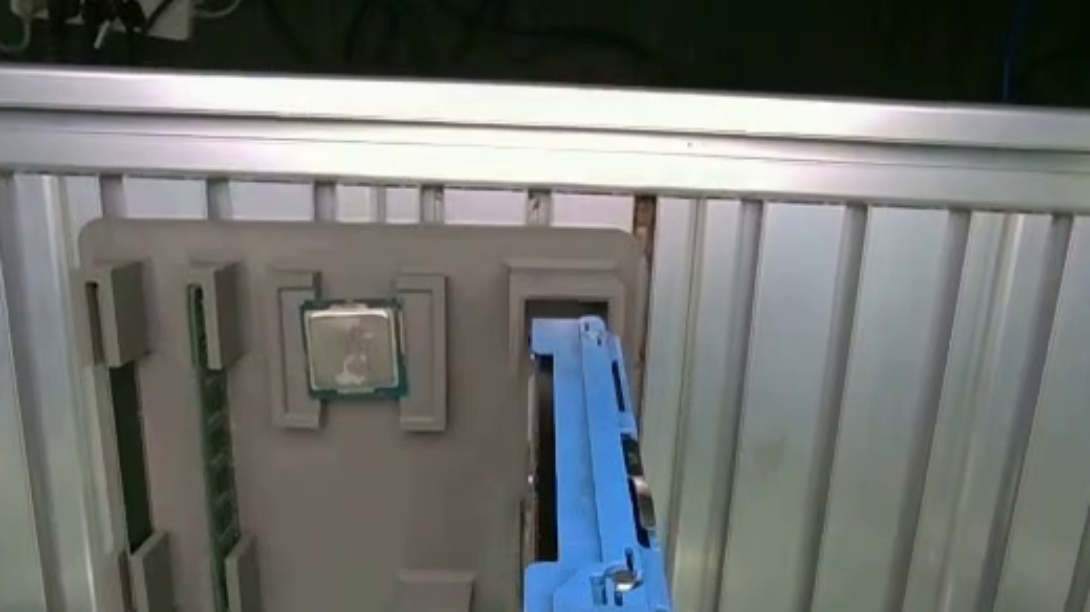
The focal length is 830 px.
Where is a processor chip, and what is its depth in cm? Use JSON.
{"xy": [351, 338], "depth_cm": 30.1}
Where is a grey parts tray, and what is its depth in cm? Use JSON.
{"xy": [286, 520], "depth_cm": 33.4}
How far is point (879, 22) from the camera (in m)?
1.06
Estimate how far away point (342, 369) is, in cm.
30.5
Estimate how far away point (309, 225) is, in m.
0.30
